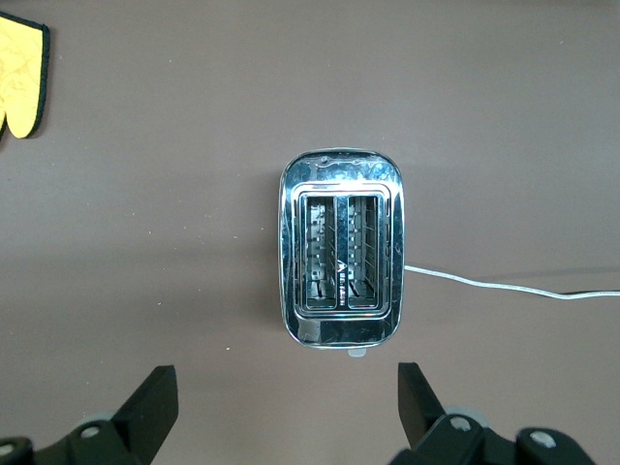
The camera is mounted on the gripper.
How far off is the surface at (525, 45) from whoever took this picture? Tell me briefly.
I'd say 61.7 centimeters.
Which lies at a shorter distance from the camera: the surface at (292, 105) or the toaster seen at (341, 263)? Tell me briefly.
The toaster seen at (341, 263), by the look of it.
Estimate depth: the surface at (179, 442). Tell me briefly.
I'd say 66.5 centimeters.
What's the depth to the surface at (99, 392)? Tell me briefly.
65.3 centimeters, roughly.
Please tell me the depth of the surface at (58, 102) as seen from the camera. Tell me briefly.
Roughly 61.2 centimeters from the viewpoint.
